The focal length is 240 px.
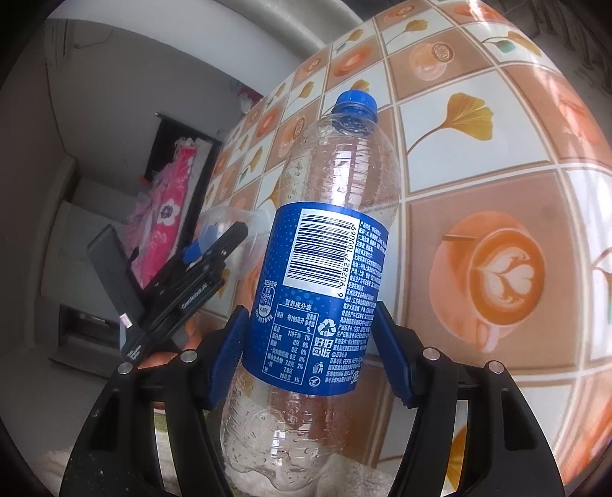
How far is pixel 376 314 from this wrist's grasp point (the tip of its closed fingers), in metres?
0.039

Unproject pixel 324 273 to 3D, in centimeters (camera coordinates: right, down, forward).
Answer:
(0.5, 0.9, 9.3)

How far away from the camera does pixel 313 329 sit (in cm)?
8.8

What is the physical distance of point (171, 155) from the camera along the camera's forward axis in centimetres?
206.5

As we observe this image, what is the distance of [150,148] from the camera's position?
207.9cm

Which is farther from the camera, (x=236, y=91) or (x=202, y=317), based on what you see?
(x=236, y=91)

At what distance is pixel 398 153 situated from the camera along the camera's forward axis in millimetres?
148

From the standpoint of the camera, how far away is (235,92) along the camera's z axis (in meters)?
1.055

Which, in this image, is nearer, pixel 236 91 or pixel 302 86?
pixel 302 86

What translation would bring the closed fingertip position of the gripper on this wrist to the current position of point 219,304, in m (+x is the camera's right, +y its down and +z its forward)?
(-0.124, 0.034, 0.159)

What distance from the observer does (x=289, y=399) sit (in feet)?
0.283

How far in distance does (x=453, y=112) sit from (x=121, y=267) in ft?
0.883

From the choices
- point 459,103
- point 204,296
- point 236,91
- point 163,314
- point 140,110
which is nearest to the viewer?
point 459,103

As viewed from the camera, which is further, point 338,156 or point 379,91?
point 379,91

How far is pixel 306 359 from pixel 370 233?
5.9cm

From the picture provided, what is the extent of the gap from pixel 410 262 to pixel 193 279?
0.161 meters

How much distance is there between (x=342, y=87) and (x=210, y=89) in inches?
68.25

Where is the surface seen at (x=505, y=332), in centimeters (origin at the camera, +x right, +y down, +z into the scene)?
(8.4, 3.6, 7.2)

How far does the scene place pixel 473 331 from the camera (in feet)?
0.276

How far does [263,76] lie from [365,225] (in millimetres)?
989

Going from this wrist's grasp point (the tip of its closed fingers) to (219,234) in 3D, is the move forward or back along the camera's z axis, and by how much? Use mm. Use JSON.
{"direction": "forward", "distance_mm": 109}

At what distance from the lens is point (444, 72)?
0.422 feet

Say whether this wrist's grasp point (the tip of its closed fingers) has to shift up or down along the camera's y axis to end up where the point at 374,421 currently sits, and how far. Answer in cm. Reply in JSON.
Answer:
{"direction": "down", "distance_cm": 5.8}

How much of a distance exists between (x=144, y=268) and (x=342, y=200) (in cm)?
205.0

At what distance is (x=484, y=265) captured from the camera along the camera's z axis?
0.089 meters

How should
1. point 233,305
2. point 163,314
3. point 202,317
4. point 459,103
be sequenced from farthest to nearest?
1. point 202,317
2. point 233,305
3. point 163,314
4. point 459,103

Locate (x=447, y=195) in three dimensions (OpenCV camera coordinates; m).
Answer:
(0.075, -0.031, 0.114)
